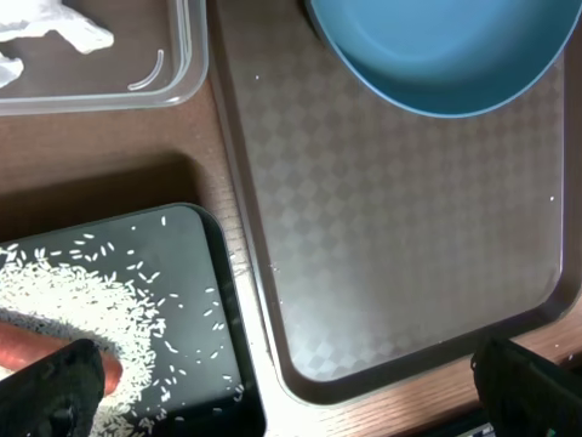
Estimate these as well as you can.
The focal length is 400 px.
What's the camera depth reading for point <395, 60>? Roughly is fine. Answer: 28 cm
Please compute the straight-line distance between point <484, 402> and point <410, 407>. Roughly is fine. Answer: 31 cm
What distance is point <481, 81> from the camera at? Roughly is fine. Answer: 28 cm
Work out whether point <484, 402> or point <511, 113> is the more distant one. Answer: Point <511, 113>
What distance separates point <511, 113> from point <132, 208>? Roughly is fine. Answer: 30 cm
